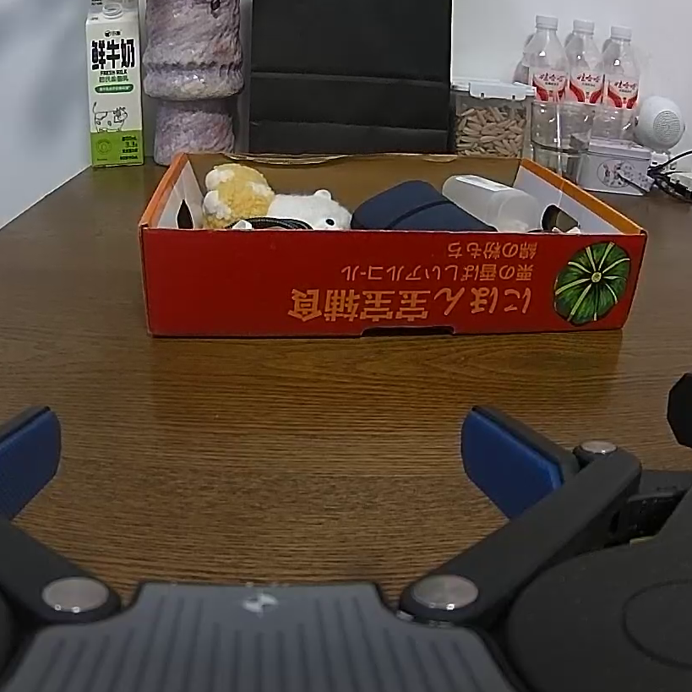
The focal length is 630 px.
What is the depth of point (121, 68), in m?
0.81
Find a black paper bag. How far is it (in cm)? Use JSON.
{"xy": [351, 35], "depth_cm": 75.9}
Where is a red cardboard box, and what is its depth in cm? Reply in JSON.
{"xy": [390, 285], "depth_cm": 37.5}
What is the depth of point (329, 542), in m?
0.23
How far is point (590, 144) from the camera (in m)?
0.75
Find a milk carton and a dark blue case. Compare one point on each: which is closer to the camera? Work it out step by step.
Milk carton: at (113, 81), depth ≈ 81.9 cm
Dark blue case: at (406, 209), depth ≈ 45.2 cm
Compare the depths: 45.2 < 81.9
Closer to the camera: dark blue case
